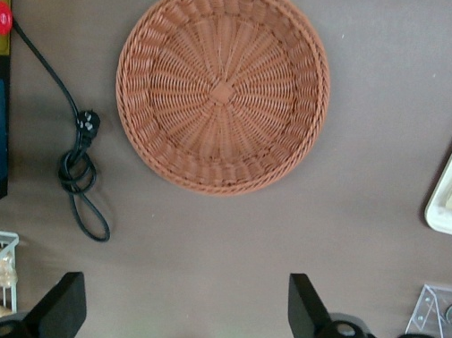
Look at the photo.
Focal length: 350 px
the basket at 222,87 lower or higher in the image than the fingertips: Higher.
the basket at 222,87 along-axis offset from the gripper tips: 37 cm.
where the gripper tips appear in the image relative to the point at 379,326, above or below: Above.
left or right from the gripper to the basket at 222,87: Right.
